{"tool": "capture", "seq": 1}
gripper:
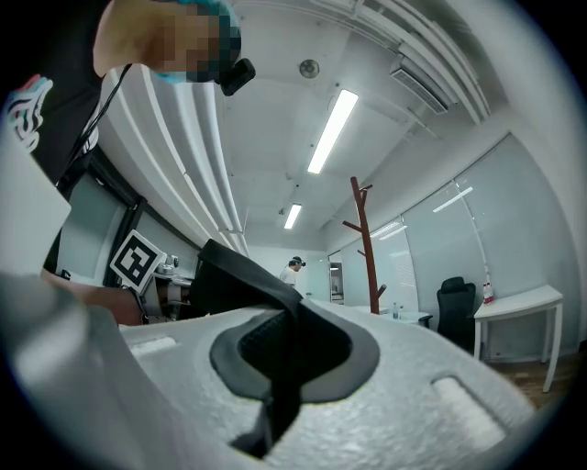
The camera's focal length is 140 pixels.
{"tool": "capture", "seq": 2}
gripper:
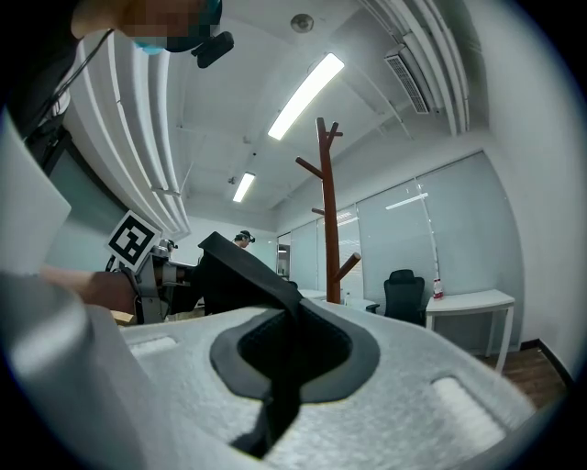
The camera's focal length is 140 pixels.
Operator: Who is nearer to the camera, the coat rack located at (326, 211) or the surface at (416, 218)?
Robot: coat rack located at (326, 211)
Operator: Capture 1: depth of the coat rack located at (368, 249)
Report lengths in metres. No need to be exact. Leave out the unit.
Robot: 0.5
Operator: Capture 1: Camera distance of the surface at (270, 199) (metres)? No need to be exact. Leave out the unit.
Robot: 3.6
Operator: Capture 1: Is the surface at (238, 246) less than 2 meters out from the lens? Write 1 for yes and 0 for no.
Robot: 0
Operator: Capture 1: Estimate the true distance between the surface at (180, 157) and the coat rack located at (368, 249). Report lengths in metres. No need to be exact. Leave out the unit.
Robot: 1.4
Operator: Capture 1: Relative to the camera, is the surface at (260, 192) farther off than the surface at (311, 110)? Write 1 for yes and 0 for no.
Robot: 1
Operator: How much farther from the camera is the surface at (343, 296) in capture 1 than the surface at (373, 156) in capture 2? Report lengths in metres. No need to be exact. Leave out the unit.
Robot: 1.5
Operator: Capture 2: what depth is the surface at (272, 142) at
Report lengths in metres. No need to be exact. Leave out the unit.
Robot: 2.3
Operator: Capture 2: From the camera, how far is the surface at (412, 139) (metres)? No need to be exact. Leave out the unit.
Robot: 1.6
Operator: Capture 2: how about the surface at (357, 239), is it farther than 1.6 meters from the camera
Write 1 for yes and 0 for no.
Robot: 1
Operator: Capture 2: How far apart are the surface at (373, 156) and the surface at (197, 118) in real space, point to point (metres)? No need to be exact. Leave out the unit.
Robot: 3.2
